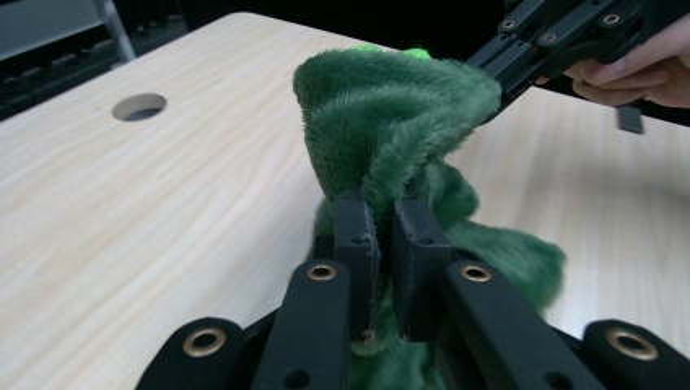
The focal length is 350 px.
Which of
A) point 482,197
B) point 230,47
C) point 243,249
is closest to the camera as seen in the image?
point 243,249

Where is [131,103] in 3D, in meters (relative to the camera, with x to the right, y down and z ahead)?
(-0.220, -0.095, 0.361)

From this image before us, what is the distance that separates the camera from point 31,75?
62.76 inches

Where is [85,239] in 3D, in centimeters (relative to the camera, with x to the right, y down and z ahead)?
(-17.7, 3.0, 23.9)

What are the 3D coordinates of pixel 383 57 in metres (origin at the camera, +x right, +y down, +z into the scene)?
(0.012, -0.042, 0.107)

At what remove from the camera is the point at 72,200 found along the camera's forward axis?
26.2 centimetres

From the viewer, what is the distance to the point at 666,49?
159 millimetres

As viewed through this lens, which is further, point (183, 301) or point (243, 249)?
point (243, 249)

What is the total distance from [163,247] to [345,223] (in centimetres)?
19.4

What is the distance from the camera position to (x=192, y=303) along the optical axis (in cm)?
21.0

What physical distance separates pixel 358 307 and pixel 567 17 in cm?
16.5

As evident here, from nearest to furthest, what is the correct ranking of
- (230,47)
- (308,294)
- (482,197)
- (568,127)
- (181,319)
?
1. (308,294)
2. (181,319)
3. (482,197)
4. (568,127)
5. (230,47)

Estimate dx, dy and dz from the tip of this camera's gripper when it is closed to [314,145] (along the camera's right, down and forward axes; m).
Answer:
(-0.020, -0.024, 0.007)

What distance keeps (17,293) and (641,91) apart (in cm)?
38.7

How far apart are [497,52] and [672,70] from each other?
0.10 metres

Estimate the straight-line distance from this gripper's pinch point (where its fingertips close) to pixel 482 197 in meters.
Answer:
0.19

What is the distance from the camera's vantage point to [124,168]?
0.944 feet

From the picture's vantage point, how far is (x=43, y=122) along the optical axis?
326mm

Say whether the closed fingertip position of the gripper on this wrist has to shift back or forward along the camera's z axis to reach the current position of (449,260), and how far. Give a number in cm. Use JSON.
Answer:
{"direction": "back", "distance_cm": 3.7}

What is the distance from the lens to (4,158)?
0.29m

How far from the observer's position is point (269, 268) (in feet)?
0.75

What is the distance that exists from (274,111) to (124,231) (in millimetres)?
170

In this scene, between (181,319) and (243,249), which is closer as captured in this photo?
(181,319)

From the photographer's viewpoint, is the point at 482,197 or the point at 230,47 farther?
the point at 230,47

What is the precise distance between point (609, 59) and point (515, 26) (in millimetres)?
45

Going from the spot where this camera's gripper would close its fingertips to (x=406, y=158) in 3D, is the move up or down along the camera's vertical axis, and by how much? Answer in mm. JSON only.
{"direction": "up", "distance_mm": 18}

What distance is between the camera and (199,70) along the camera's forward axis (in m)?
0.40
